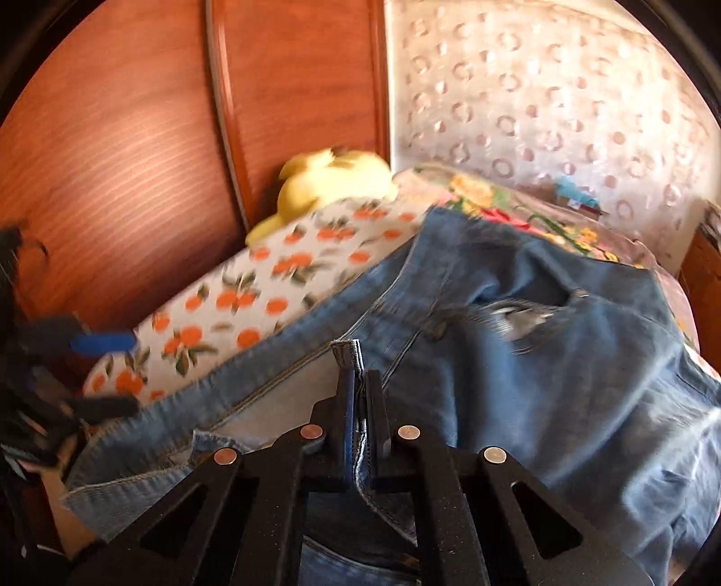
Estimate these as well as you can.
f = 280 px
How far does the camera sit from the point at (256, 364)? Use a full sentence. The photo places the point at (256, 364) at a depth of 19.0 centimetres.
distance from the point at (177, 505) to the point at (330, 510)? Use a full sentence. The estimated distance from the point at (330, 510) to the point at (177, 505) is 9.1 centimetres.
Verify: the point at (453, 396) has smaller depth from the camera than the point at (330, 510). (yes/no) No
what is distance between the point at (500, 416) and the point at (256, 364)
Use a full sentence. Between the point at (500, 416) and the point at (256, 364), the distance is 15.8 centimetres.
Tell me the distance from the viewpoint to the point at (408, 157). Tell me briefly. The point at (408, 157) sits 195.1 centimetres from the camera.
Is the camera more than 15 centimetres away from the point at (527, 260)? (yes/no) Yes
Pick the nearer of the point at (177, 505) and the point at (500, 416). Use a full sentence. Between the point at (177, 505) and the point at (500, 416), the one closer to the camera is the point at (177, 505).
